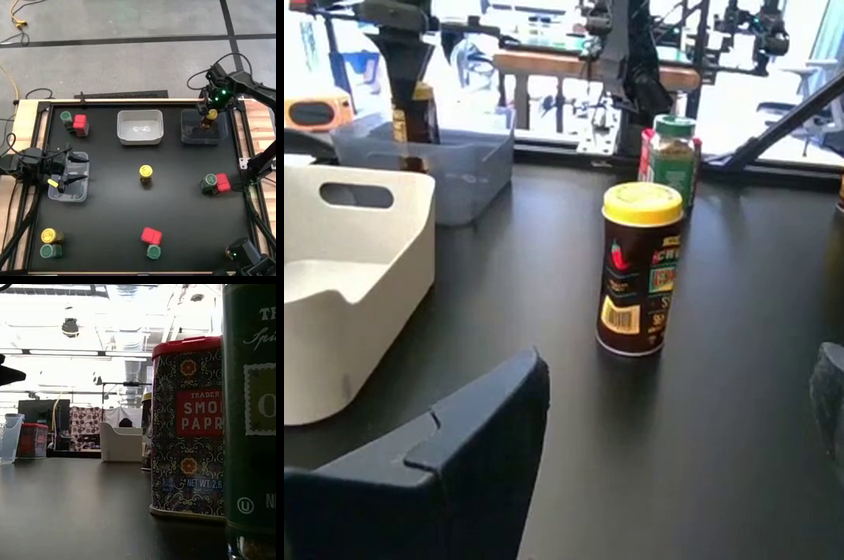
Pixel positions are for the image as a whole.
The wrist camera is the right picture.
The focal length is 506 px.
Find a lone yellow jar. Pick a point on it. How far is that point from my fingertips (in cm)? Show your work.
Where the fingertips would meet: at (679, 373), depth ≈ 11.0 cm
Lone yellow jar: at (639, 269), depth ≈ 32.7 cm
Ahead = object depth - fingertip depth = 32.7 - 11.0 = 21.7 cm
Right of the fingertips ≈ -0.6 cm
Down from the fingertips ≈ -2.9 cm
Straight-line distance = √(ahead² + right² + down²) = √(21.7² + (-0.6)² + (-2.9)²) = 21.9 cm
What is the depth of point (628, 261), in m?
0.325
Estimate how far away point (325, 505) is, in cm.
4.0
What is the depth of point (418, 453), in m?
0.062
